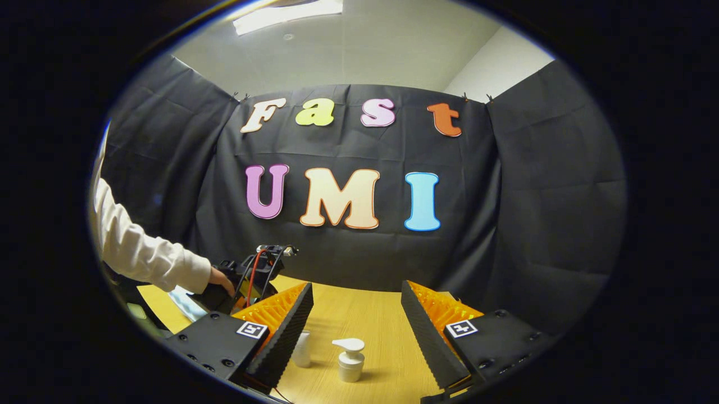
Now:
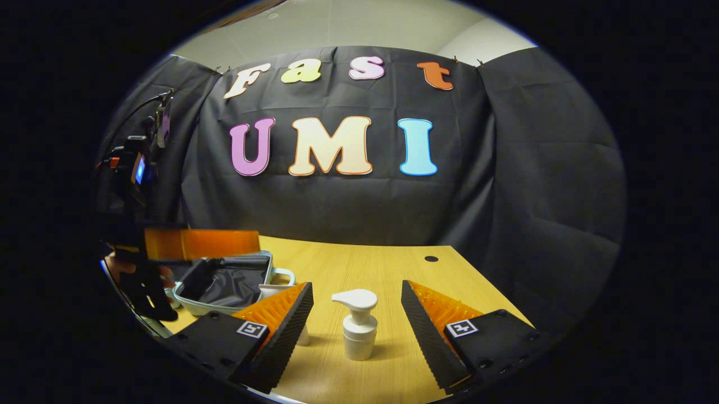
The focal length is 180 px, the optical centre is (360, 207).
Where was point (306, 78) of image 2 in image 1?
[319, 122]
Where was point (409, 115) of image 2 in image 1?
[416, 168]
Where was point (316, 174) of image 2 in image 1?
[326, 225]
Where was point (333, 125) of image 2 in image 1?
[343, 177]
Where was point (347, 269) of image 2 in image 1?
[348, 315]
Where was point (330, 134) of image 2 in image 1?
[340, 188]
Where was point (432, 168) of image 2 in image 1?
[436, 224]
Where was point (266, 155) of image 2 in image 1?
[279, 201]
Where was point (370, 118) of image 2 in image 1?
[379, 172]
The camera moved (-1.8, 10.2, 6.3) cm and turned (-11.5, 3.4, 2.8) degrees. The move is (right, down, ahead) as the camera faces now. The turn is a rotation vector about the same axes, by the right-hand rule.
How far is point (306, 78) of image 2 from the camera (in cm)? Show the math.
Match in image 1: (319, 122)
Lens distortion: too large to triangulate
Depth by eye ≈ 77.7 cm
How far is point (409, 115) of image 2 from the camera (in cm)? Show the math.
Match in image 1: (416, 168)
Lens distortion: too large to triangulate
Depth by eye ≈ 75.2 cm
